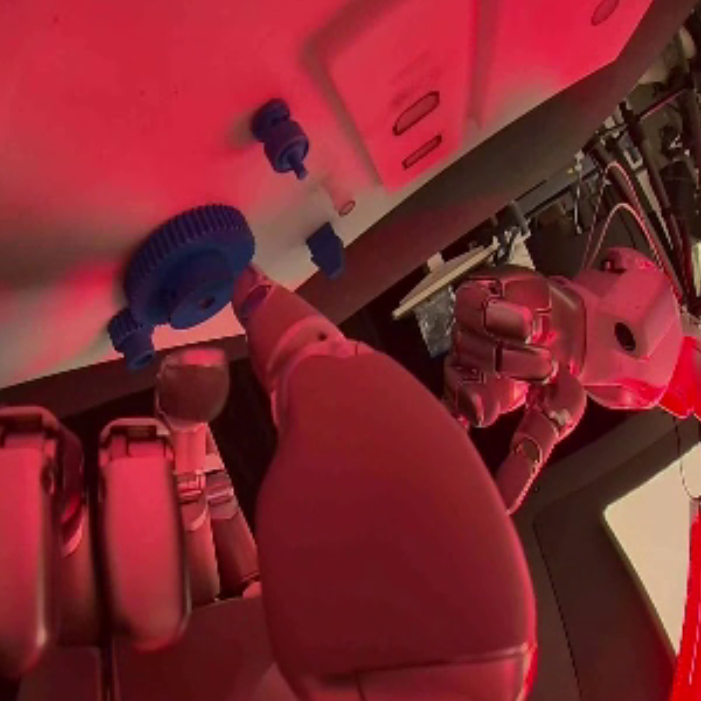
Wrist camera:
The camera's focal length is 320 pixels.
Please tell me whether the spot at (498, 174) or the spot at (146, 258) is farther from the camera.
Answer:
spot at (498, 174)
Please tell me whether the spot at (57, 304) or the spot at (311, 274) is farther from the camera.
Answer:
spot at (311, 274)
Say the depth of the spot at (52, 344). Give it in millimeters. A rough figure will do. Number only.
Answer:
96
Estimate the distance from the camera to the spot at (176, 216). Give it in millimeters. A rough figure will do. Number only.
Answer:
101
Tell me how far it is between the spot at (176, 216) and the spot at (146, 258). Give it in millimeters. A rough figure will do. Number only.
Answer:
17
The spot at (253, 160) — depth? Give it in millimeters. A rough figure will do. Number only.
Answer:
106
